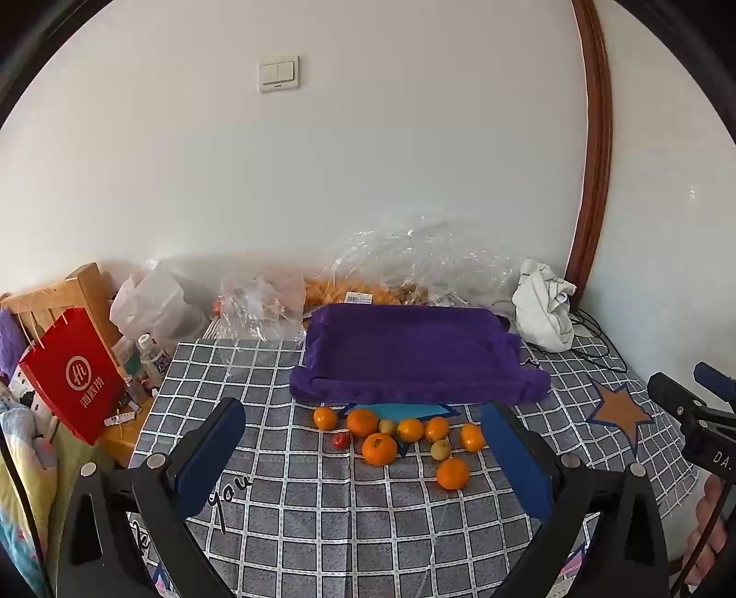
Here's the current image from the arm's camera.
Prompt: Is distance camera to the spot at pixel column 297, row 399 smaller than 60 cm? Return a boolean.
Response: True

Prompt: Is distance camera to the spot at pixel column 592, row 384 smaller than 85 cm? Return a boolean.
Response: True

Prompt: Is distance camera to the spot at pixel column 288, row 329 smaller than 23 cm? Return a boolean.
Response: False

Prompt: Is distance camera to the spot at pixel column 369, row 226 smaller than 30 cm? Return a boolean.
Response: False

